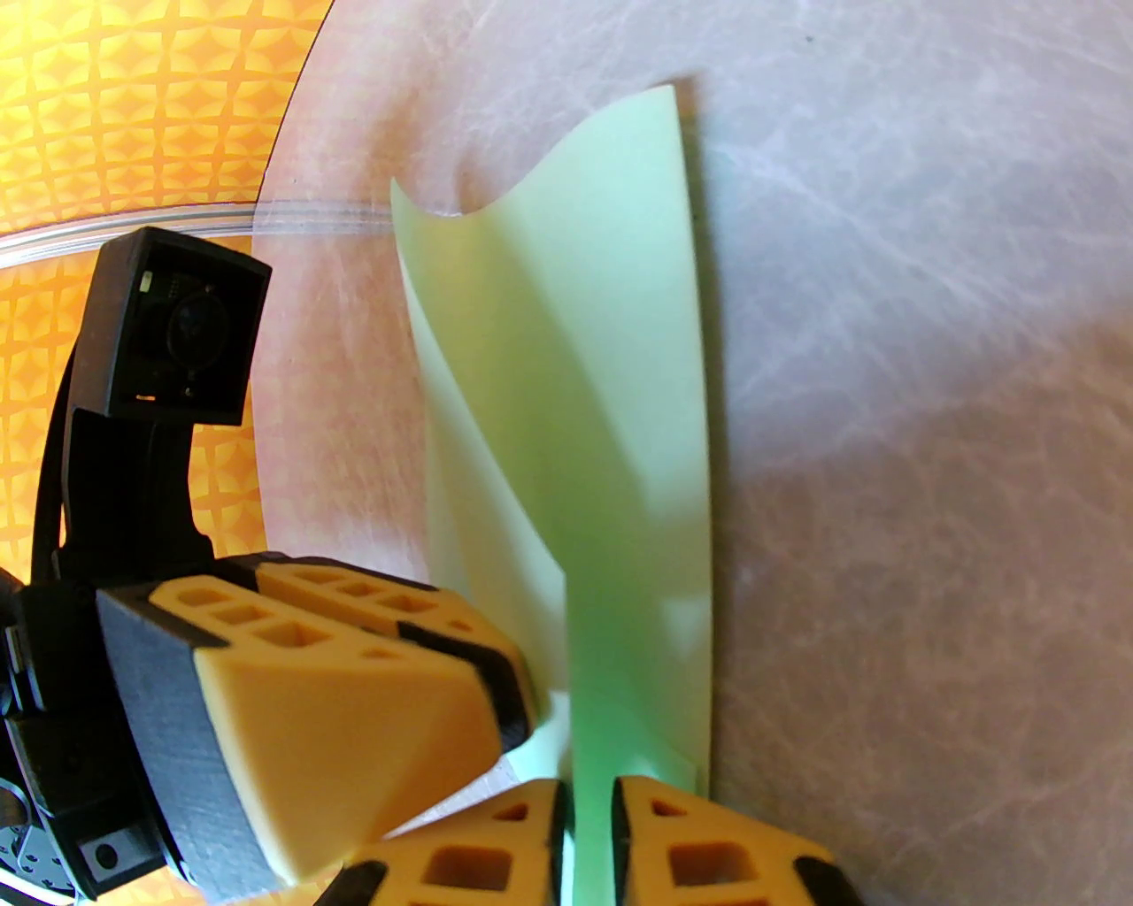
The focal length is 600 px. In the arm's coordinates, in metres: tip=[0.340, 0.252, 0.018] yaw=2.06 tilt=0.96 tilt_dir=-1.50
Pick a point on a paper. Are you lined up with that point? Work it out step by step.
Paper: pixel (556, 316)
Going straight down, the gripper lands at: (588, 780)
Gap right in the picture ≈ -0.021 m
Gap up in the picture ≈ 0.077 m
Picture right, in the arm's axes = (cos(yaw), sin(yaw)) = (cos(2.06), sin(2.06)) = (-0.470, 0.883)
Picture up, in the arm's axes = (-sin(yaw), cos(yaw)) = (-0.883, -0.470)
Move = gap right × picture right + gap up × picture up = -0.021 × (-0.470, 0.883) + 0.077 × (-0.883, -0.470) = (-0.058, -0.055) m
Target = tip + move = (0.340, 0.252) + (-0.058, -0.055) = (0.282, 0.197) m
Length of the move = √((-0.058)² + (-0.055)²) = 0.080 m
Lined up (within 0.02 m)? 0.080 ≥ 0.02, so no
